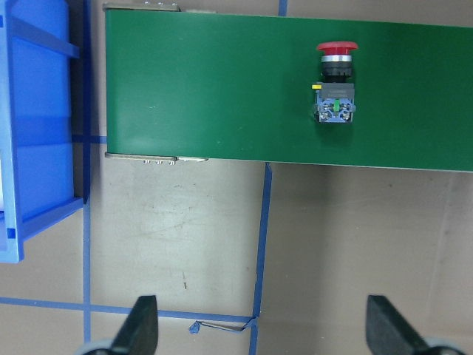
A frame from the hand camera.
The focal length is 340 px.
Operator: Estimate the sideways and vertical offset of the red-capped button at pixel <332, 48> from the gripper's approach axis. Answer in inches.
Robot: 3 in to the right, 7 in up.
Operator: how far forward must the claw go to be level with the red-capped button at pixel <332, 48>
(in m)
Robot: 0.21 m.
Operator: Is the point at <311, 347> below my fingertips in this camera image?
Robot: Yes.
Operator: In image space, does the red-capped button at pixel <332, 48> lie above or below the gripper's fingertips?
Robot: Above.
